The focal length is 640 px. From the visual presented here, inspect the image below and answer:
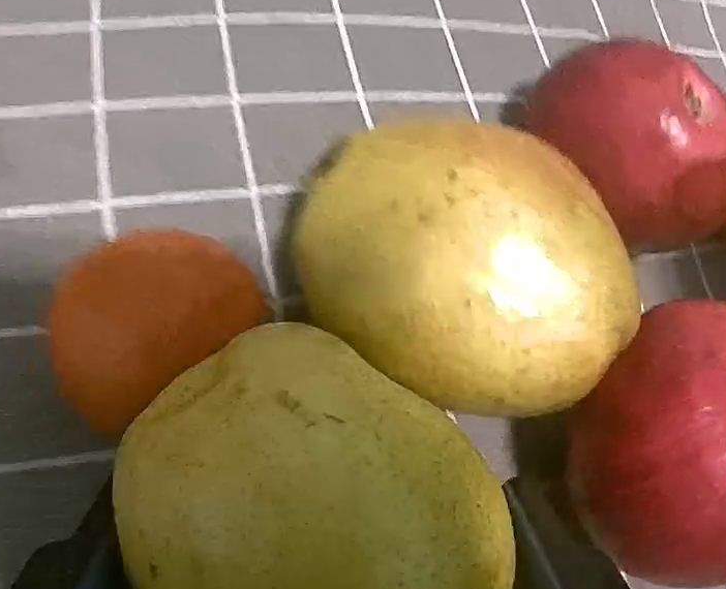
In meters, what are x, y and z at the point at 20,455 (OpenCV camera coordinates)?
(-0.078, 0.037, 0.127)

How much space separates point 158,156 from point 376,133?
0.212 ft

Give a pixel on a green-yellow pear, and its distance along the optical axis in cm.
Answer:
(311, 530), 7.7 cm

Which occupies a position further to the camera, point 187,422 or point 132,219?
point 132,219

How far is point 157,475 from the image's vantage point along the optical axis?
0.276 ft

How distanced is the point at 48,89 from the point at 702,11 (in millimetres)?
304

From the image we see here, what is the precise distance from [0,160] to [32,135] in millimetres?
12

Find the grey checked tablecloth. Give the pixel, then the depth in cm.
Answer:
(11, 86), 15.7 cm

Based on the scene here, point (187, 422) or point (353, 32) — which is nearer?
point (187, 422)

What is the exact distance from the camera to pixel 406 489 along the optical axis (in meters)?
0.08

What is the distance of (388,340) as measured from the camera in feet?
0.42

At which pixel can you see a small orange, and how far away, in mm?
(146, 323), 112 mm

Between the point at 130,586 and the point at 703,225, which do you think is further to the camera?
the point at 703,225

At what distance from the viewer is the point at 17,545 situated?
119 mm

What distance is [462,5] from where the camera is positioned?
226mm

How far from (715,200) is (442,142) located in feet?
0.32

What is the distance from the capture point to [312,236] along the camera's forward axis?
141mm

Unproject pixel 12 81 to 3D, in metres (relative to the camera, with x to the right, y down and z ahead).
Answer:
(-0.101, -0.064, 0.158)

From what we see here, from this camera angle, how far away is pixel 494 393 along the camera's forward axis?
0.414 ft

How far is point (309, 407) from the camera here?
0.283ft
